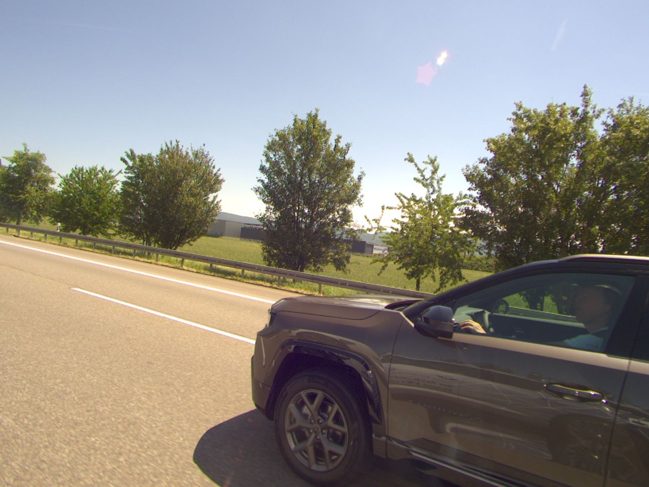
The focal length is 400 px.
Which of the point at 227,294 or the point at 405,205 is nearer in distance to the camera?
the point at 227,294

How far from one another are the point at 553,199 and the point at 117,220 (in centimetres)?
3214

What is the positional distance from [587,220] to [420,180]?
6.44 meters

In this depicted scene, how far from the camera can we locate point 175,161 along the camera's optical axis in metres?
25.7

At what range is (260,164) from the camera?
21.2 metres

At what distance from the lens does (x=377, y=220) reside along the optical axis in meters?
20.7

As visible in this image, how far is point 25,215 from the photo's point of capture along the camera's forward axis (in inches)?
1504

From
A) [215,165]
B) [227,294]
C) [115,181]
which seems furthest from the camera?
[115,181]

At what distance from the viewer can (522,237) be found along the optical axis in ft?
51.4

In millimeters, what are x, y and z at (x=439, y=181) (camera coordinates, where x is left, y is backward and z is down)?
(-5473, -18924, -2839)

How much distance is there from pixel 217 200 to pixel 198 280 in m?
12.8

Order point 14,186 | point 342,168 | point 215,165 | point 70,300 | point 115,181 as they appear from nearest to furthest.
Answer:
1. point 70,300
2. point 342,168
3. point 215,165
4. point 115,181
5. point 14,186

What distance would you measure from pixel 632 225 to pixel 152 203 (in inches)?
991

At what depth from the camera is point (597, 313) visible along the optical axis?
2.02 metres

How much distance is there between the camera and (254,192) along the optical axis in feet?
70.4

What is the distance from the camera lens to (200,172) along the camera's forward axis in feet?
87.6

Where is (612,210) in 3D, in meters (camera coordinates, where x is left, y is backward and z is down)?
(-11.19, -15.32, -1.23)

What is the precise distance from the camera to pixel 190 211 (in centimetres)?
2604

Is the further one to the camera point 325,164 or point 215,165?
point 215,165

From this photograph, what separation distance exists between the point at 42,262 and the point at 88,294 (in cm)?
719

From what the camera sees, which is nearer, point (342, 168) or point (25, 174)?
point (342, 168)

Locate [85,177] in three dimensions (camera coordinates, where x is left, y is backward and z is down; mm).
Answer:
(19813, -33870, -5293)

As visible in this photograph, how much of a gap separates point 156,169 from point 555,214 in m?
23.1
